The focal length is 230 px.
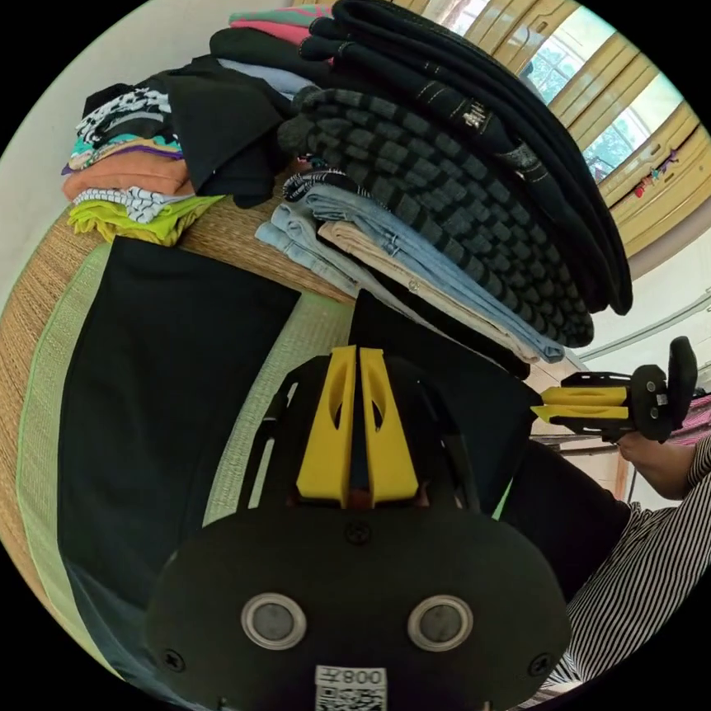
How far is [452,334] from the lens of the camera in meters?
0.331

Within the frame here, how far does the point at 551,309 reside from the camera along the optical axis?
0.229 m

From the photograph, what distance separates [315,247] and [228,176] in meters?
0.148

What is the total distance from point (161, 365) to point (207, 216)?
267 mm

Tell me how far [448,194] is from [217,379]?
313mm

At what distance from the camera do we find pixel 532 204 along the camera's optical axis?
0.464ft

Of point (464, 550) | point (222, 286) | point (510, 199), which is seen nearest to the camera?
point (464, 550)

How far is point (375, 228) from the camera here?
0.241 m

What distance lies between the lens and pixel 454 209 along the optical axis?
0.180 meters

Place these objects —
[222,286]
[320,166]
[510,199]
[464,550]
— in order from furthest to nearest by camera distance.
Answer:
[222,286] > [320,166] > [510,199] > [464,550]

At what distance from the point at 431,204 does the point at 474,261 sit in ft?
0.245

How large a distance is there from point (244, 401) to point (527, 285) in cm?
35.8

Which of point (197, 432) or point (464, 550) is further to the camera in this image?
point (197, 432)

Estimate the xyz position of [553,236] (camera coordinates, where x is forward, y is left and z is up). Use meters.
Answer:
(0.156, -0.189, 0.115)

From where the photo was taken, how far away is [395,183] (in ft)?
0.596

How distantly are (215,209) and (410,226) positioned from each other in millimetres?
352

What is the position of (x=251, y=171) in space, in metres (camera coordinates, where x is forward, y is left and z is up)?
(0.201, 0.119, 0.211)

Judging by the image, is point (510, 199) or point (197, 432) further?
point (197, 432)

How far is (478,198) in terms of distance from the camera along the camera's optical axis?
162mm

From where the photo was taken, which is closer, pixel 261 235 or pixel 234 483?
pixel 234 483

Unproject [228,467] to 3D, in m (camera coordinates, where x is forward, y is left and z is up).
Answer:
(0.224, 0.144, -0.126)

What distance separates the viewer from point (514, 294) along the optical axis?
0.227m

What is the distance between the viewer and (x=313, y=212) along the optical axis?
28.7cm
